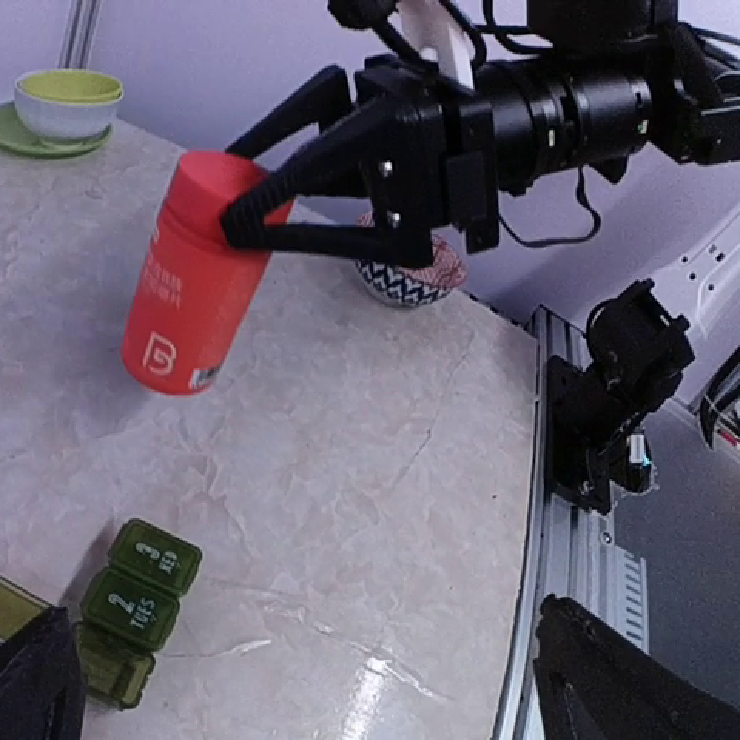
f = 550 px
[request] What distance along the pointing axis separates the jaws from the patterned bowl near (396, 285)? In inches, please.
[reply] That'd be 15.3 inches.
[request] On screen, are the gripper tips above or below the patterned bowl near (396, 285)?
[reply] The gripper tips appear below the patterned bowl near (396, 285) in the picture.
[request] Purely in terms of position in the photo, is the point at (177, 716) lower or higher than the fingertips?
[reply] In the photo, the point at (177, 716) appears lower than the fingertips.
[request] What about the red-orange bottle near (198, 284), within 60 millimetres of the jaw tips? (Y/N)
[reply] N.
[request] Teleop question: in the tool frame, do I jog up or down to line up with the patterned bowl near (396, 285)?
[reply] Go down.
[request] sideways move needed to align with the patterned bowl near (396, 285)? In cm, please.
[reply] Around 8.4 centimetres to the right.
